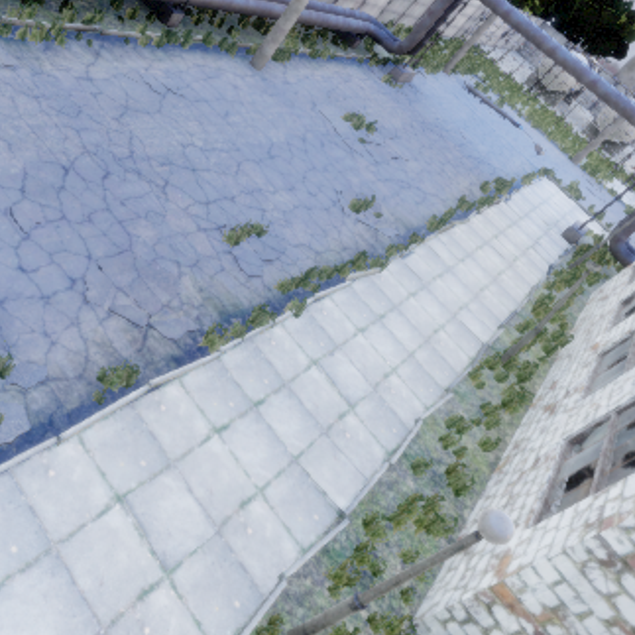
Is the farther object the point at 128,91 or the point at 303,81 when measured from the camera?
the point at 303,81

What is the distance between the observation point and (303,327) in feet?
41.4

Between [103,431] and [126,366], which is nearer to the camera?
[103,431]

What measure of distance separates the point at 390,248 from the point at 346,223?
4.21 ft

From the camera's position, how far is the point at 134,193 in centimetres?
1175

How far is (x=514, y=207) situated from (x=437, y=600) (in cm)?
1966

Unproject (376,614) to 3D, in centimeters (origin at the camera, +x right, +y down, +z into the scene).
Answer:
(67, 381, 937)

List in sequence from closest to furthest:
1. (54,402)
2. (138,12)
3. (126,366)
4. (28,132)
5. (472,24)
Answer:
(54,402)
(126,366)
(28,132)
(138,12)
(472,24)

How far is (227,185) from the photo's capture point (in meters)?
14.1

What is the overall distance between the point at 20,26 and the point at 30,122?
3653mm

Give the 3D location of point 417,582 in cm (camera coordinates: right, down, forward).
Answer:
(136, 381, 1054)

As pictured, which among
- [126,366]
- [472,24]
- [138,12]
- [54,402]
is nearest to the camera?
[54,402]

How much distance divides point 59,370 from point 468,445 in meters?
8.48

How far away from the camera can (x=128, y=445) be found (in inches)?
335

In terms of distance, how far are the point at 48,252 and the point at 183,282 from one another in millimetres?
2538

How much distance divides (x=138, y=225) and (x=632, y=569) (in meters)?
8.56

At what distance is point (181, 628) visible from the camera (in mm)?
7653

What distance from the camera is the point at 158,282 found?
1068cm

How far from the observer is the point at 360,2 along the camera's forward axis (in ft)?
105

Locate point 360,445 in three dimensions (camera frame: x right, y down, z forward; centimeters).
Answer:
(64, 209, 1160)

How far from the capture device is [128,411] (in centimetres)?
880

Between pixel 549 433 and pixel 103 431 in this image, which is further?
pixel 549 433

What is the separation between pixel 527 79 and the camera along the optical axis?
2067 inches
